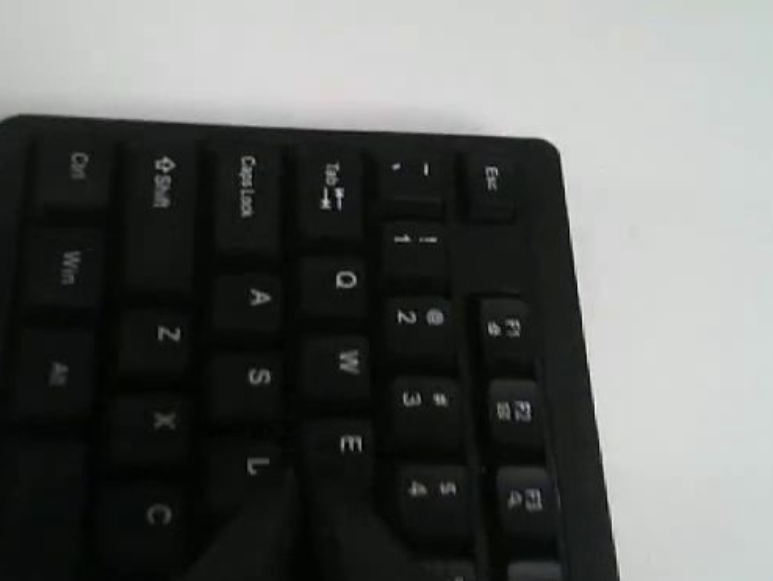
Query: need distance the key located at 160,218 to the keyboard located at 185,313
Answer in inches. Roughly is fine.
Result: 1 in
